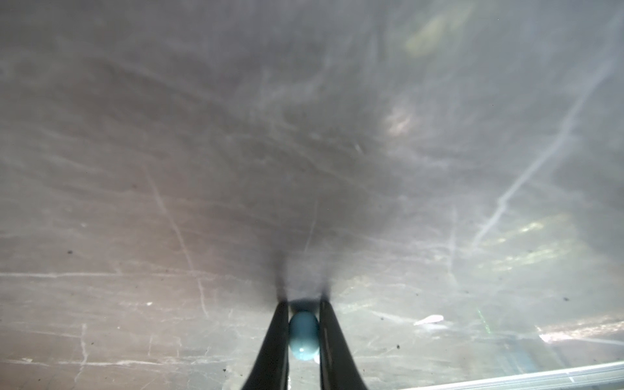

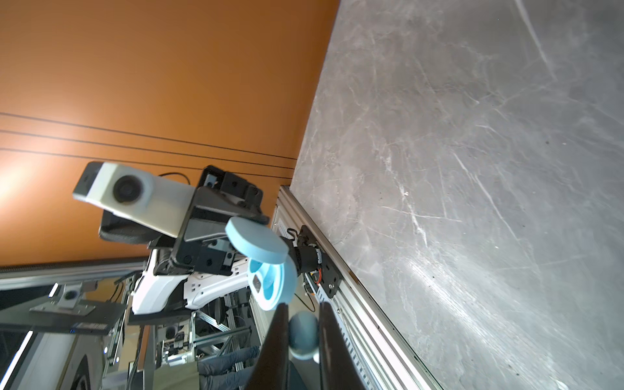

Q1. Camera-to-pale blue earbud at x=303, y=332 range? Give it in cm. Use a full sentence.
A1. Measured from the camera, the pale blue earbud at x=303, y=332 is 8.4 cm away.

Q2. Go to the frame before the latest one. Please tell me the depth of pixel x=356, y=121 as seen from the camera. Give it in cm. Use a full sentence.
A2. Measured from the camera, pixel x=356, y=121 is 4.6 cm away.

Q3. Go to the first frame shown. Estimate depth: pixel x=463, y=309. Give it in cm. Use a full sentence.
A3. The depth of pixel x=463, y=309 is 9.7 cm.

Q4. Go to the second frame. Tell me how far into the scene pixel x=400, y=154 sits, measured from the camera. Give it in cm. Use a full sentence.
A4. The distance between the camera and pixel x=400, y=154 comes out to 38.8 cm.

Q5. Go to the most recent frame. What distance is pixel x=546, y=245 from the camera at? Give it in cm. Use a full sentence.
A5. The range from the camera to pixel x=546, y=245 is 23.2 cm.

